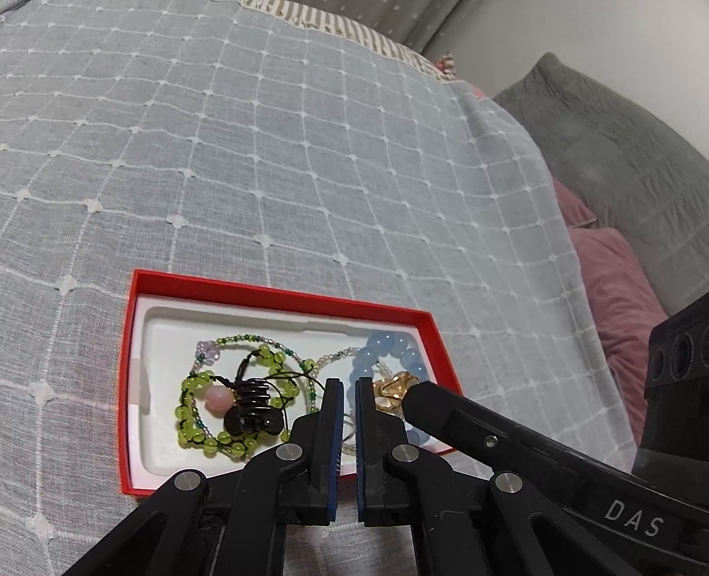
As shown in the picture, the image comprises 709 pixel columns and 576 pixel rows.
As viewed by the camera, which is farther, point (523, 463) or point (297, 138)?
point (297, 138)

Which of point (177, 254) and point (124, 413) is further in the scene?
point (177, 254)

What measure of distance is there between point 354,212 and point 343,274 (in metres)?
0.112

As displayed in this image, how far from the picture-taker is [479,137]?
574mm

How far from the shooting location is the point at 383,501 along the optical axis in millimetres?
66

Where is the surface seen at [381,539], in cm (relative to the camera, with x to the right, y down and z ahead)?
(1.6, 14.4, 15.3)

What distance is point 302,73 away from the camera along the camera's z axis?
1.473ft

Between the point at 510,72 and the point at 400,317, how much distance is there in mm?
1844

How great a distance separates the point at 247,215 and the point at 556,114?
1.342m

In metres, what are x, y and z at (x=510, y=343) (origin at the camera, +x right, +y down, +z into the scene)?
(0.184, 0.055, 0.352)

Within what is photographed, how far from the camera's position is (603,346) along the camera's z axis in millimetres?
496

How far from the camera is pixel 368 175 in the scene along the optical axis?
0.432 metres

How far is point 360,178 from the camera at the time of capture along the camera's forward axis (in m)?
0.418

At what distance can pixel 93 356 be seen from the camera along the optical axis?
13.1 cm

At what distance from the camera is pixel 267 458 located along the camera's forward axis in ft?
0.245

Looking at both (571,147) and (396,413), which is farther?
(571,147)

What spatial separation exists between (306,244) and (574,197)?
979 mm

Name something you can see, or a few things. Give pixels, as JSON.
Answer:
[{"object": "green bead bracelet", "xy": [195, 418]}]
